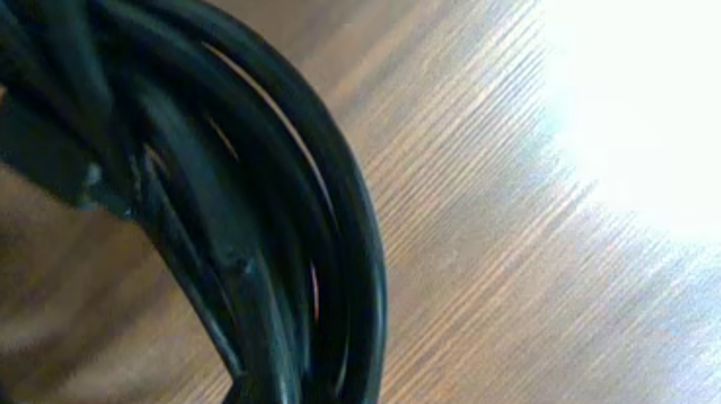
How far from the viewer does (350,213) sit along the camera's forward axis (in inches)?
3.82

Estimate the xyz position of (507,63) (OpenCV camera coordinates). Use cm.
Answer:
(4.0, -3.9, 18.0)

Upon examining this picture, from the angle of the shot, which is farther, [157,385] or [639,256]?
[639,256]

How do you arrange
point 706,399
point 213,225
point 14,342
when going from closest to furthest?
point 213,225 → point 14,342 → point 706,399

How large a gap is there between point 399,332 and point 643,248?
3.12 inches

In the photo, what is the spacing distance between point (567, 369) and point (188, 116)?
0.503 ft

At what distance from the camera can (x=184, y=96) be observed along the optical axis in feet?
0.312

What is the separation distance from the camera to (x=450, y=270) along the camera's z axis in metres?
0.186

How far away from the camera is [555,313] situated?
0.197m

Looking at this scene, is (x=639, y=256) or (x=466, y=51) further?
(x=639, y=256)

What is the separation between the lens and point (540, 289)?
0.194 meters

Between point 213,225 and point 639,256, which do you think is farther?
point 639,256

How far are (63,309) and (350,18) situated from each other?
10.8 centimetres

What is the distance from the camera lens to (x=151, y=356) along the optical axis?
0.551 feet

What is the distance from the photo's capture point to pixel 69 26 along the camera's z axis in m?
0.092

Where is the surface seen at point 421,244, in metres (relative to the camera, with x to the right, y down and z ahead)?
(0.016, 0.012, 0.182)

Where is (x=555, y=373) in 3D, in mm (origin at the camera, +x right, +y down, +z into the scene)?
(59, 52, 200)

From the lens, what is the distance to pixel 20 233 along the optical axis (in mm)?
154

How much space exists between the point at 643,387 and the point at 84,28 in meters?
0.194

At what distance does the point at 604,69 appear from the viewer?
0.616 ft

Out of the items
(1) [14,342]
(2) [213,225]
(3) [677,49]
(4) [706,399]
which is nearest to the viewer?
(2) [213,225]

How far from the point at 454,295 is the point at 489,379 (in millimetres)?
29

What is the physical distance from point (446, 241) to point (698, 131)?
0.084 metres
